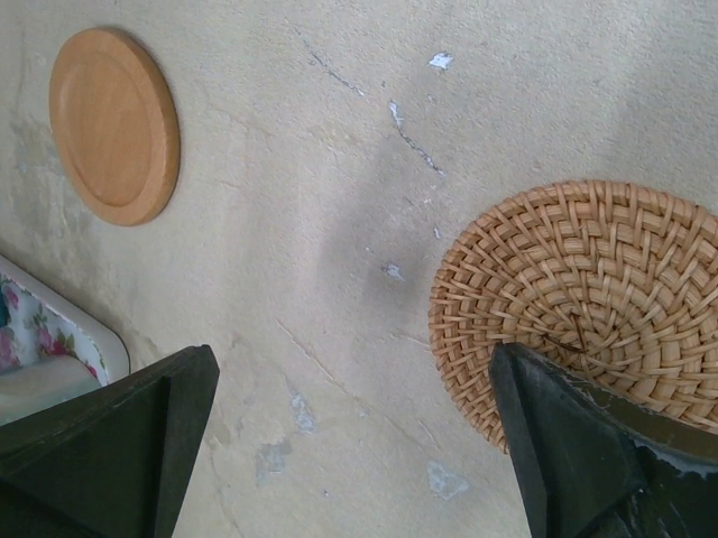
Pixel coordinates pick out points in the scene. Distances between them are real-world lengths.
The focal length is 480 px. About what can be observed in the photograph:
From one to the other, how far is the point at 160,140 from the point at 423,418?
160 millimetres

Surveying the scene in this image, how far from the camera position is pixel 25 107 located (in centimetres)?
27.5

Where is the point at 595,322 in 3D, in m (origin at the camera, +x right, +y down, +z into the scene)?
(0.069, 0.016, 0.136)

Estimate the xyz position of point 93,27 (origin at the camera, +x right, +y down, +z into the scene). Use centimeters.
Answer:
(-12.3, -11.2, 22.8)

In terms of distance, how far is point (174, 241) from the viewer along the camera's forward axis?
235 millimetres

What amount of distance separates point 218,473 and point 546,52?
0.255 m

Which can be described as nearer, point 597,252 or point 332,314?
point 597,252

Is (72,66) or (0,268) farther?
(0,268)

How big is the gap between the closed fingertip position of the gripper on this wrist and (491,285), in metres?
0.048

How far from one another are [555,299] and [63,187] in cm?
26.8

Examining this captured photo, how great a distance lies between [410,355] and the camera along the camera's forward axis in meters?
0.179

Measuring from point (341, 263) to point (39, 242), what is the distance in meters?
0.227

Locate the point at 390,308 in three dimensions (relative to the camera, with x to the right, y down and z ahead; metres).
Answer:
(0.012, 0.015, 0.178)

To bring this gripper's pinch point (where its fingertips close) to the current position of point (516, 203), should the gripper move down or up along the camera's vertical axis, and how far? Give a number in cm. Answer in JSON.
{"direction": "up", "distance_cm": 4.5}

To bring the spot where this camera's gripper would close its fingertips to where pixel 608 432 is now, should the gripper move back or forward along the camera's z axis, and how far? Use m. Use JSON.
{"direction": "back", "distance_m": 0.071}

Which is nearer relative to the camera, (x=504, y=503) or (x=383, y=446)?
(x=504, y=503)

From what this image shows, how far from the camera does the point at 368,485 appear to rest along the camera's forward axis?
207 mm

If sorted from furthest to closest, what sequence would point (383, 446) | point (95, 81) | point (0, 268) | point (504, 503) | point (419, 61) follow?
point (0, 268) → point (95, 81) → point (383, 446) → point (504, 503) → point (419, 61)

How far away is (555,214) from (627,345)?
43 millimetres

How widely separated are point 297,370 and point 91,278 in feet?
0.497

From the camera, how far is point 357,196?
0.570 feet

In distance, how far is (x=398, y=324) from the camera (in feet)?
0.584

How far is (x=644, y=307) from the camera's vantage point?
128 millimetres

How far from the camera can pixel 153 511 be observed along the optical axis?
4.31 inches

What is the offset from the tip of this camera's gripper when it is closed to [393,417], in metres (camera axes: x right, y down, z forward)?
(0.015, 0.032, 0.042)

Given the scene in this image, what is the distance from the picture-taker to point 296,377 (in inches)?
8.42

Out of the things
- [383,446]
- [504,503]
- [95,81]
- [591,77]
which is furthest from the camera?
[95,81]
